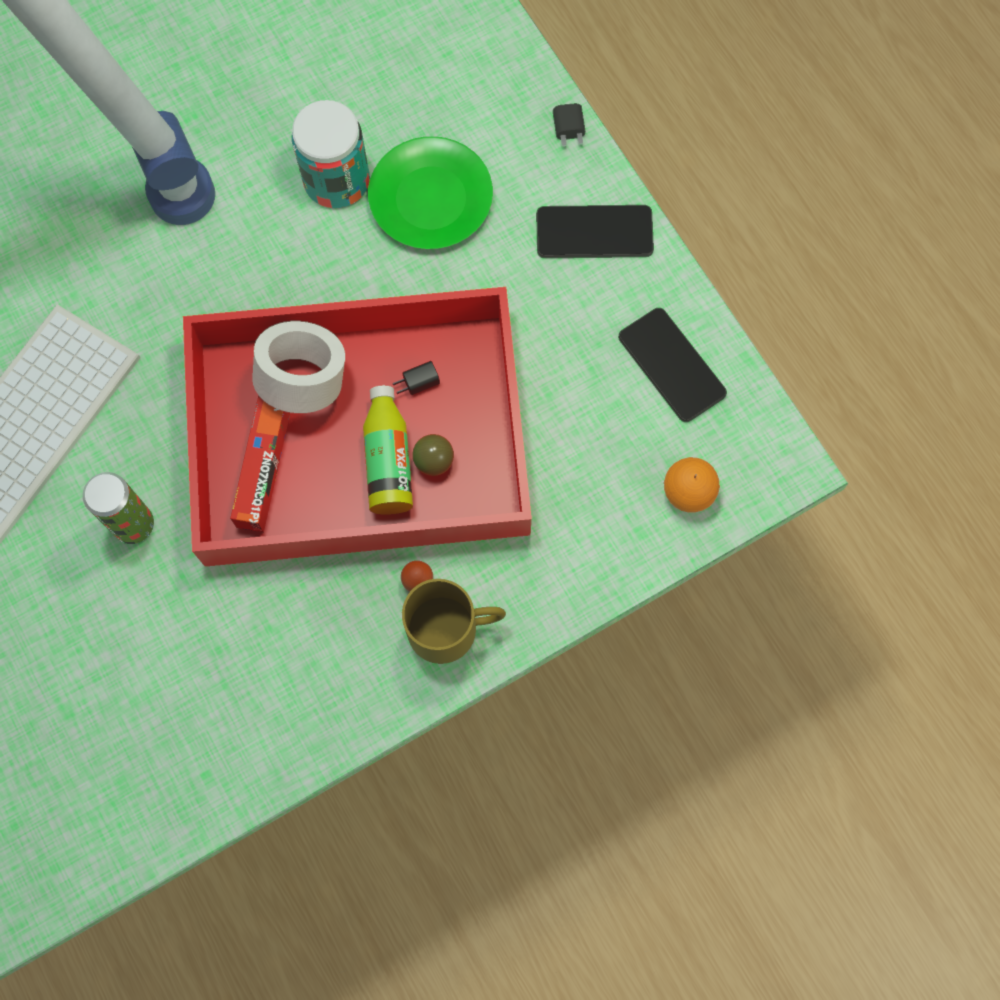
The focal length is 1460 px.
> Give the depth of the phone at column 672, row 364 relative to the camera. Give it in metres.
1.84 metres
> Estimate depth: the can at column 118, row 507. Give it in metres.
1.66 metres
> the depth at the box at column 259, row 467? Give it in metres.
1.76 metres
